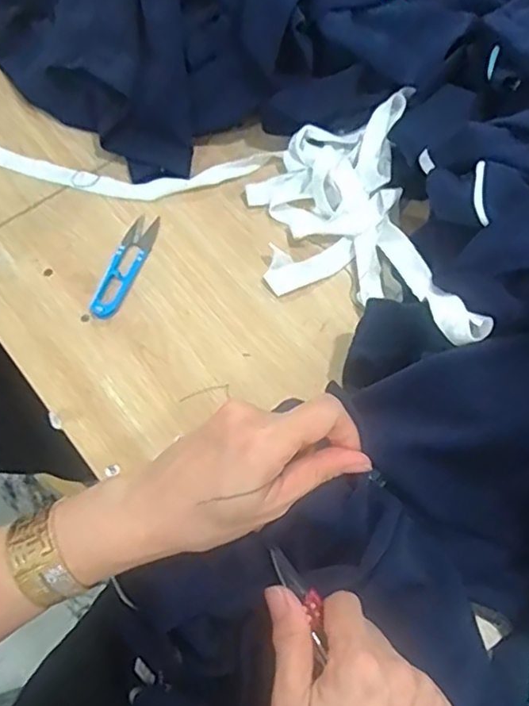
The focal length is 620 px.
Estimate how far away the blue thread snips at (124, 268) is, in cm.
59.5
